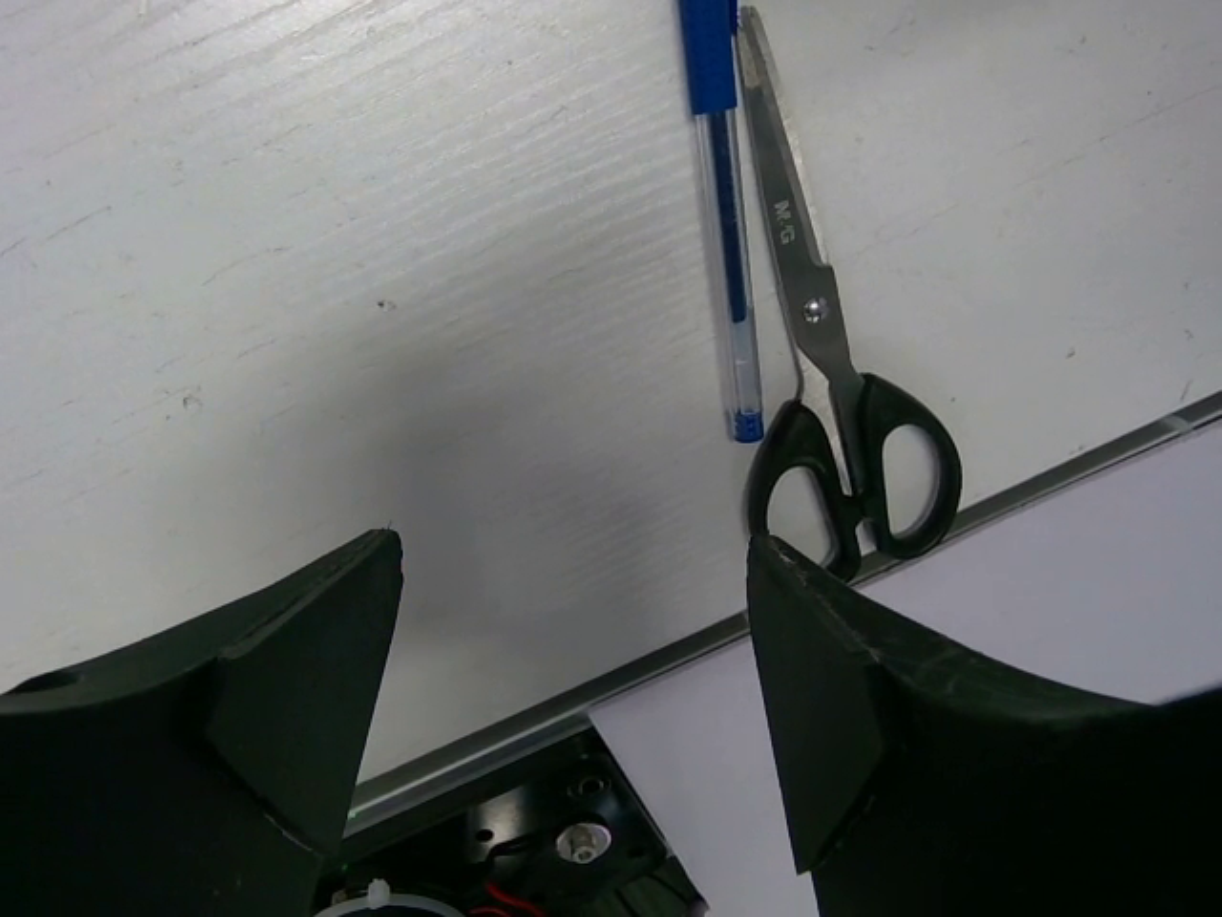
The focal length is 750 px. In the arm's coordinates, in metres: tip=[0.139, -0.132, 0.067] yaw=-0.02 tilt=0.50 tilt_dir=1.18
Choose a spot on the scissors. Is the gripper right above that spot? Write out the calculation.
Scissors: pixel (871, 409)
Spot straight below the gripper: (536, 441)
Gap right in the picture ≈ 0.092 m
Gap up in the picture ≈ 0.006 m
Picture right, in the arm's axes = (cos(yaw), sin(yaw)) = (cos(-0.02), sin(-0.02)) = (1.000, -0.020)
Picture up, in the arm's axes = (-sin(yaw), cos(yaw)) = (0.020, 1.000)
Move = gap right × picture right + gap up × picture up = 0.092 × (1.000, -0.020) + 0.006 × (0.020, 1.000) = (0.092, 0.004) m
New position = tip + move = (0.139, -0.132) + (0.092, 0.004) = (0.231, -0.128) m
Length of the move = √(0.092² + 0.004²) = 0.092 m
Lined up (within 0.02 m)? 0.092 ≥ 0.02, so no
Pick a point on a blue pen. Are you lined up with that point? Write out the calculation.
Blue pen: pixel (711, 46)
Spot straight below the gripper: (536, 441)
Gap right in the picture ≈ 0.039 m
Gap up in the picture ≈ 0.093 m
Picture right, in the arm's axes = (cos(yaw), sin(yaw)) = (cos(-0.02), sin(-0.02)) = (1.000, -0.020)
Picture up, in the arm's axes = (-sin(yaw), cos(yaw)) = (0.020, 1.000)
Move = gap right × picture right + gap up × picture up = 0.039 × (1.000, -0.020) + 0.093 × (0.020, 1.000) = (0.041, 0.092) m
New position = tip + move = (0.139, -0.132) + (0.041, 0.092) = (0.180, -0.040) m
Length of the move = √(0.041² + 0.092²) = 0.101 m
Lined up (within 0.02 m)? 0.101 ≥ 0.02, so no
